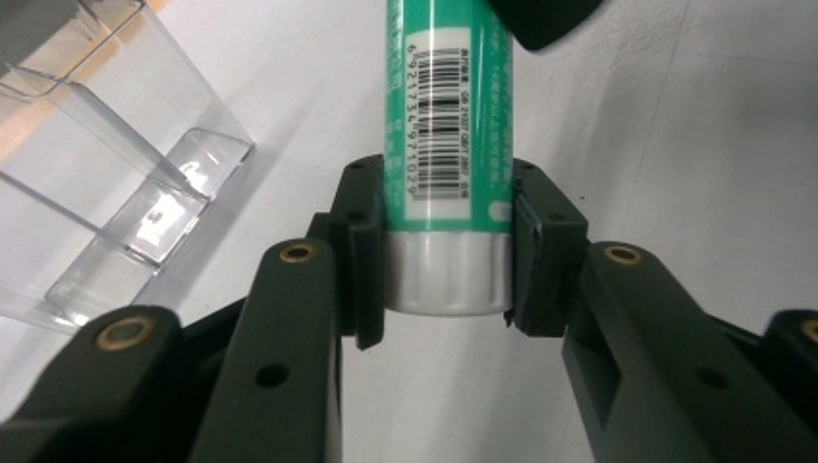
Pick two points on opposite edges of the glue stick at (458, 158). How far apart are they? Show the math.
True span ≈ 2.9 cm
Edge pixels: (384, 158), (510, 158)
Span in the image = 510 - 384 = 126 px
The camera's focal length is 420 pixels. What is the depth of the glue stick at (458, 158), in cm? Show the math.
Depth = focal length × true span / span in the image = 420 × 2.9 / 126 = 9.7 cm
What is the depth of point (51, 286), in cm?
16.7
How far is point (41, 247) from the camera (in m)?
0.161
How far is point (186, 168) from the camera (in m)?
0.207
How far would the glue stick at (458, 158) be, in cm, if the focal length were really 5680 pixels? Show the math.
Depth = focal length × true span / span in the image = 5680 × 2.9 / 126 = 130.7 cm
